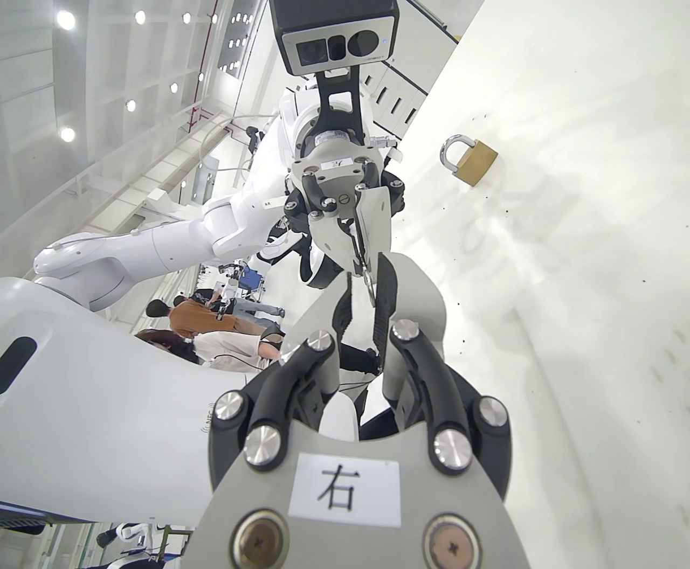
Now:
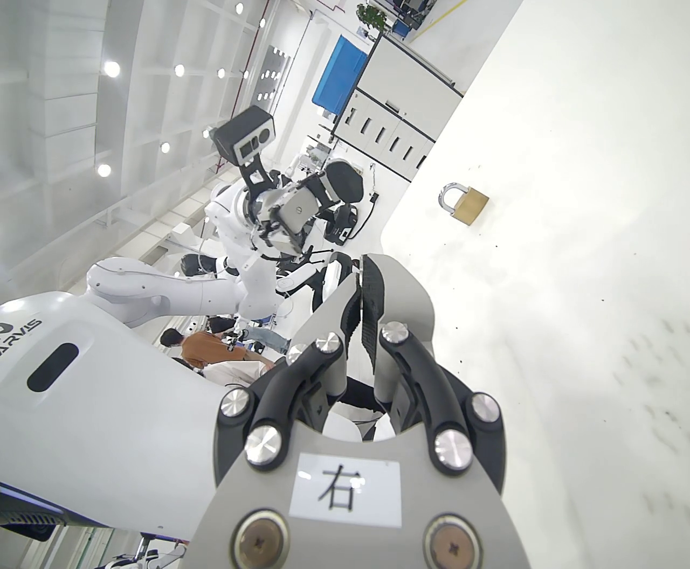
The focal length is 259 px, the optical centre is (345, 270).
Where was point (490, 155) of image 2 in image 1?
[498, 102]
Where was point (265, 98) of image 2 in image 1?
[237, 45]
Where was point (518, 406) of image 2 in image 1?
[531, 395]
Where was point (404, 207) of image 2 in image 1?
[396, 165]
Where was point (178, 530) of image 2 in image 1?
[172, 517]
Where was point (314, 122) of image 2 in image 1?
hidden
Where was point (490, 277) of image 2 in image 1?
[499, 247]
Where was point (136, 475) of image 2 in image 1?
[119, 470]
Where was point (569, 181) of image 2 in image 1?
[599, 133]
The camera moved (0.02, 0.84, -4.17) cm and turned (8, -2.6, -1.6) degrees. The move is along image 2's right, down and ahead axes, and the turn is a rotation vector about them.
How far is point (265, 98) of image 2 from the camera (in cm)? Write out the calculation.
In image 1: (237, 45)
Lens distortion: too large to triangulate
Depth by eye ≈ 515.9 cm
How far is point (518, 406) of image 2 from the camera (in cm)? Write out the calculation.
In image 1: (531, 395)
Lens distortion: too large to triangulate
Depth by eye ≈ 20.0 cm
